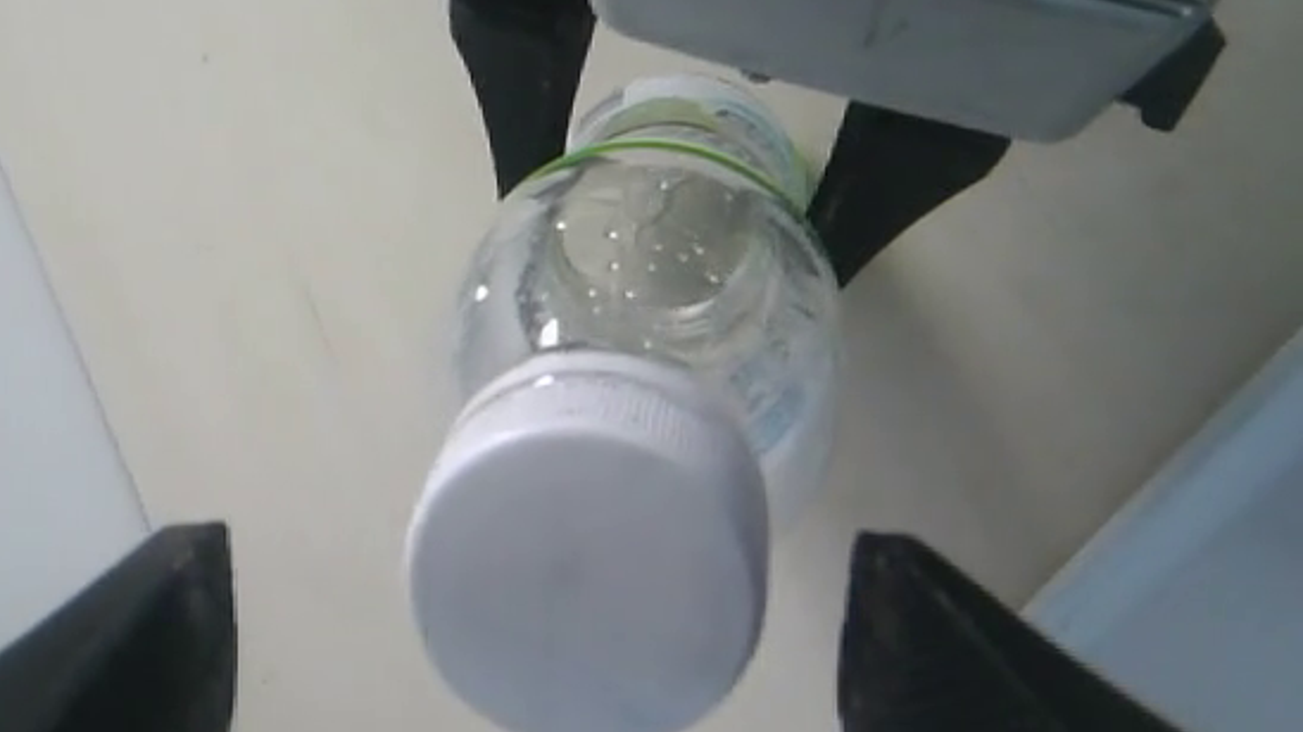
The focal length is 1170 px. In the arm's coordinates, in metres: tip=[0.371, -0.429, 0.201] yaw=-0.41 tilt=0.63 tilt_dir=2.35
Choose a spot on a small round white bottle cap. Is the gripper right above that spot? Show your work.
Small round white bottle cap: pixel (586, 552)
Spot straight below the gripper: (553, 615)
Error right in the image: about 0.005 m
Error up in the image: about 0.009 m
Image right, in the arm's axes = (cos(yaw), sin(yaw)) = (cos(-0.41), sin(-0.41)) = (0.917, -0.399)
Image up, in the arm's axes = (-sin(yaw), cos(yaw)) = (0.399, 0.917)
Move = error right * image right + error up * image up = 0.005 * (0.917, -0.399) + 0.009 * (0.399, 0.917) = (0.008, 0.006) m
Goal = tip + move = (0.371, -0.429) + (0.008, 0.006) = (0.379, -0.423) m
Distance to move = sqrt(0.008^2 + 0.006^2) = 0.010 m
Lined up (within 0.02 m)? 0.010 < 0.02, so yes
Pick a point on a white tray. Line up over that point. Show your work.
White tray: pixel (1178, 604)
Spot straight below the gripper: (553, 615)
Error right in the image: about 0.039 m
Error up in the image: about -0.063 m
Image right, in the arm's axes = (cos(yaw), sin(yaw)) = (cos(-0.41), sin(-0.41)) = (0.917, -0.399)
Image up, in the arm's axes = (-sin(yaw), cos(yaw)) = (0.399, 0.917)
Move = error right * image right + error up * image up = 0.039 * (0.917, -0.399) + (-0.063) * (0.399, 0.917) = (0.011, -0.073) m
Goal = tip + move = (0.371, -0.429) + (0.011, -0.073) = (0.382, -0.502) m
Distance to move = sqrt(0.011^2 + (-0.073)^2) = 0.074 m
Lined up before moving (within 0.02 m)? 0.074 >= 0.02, so no
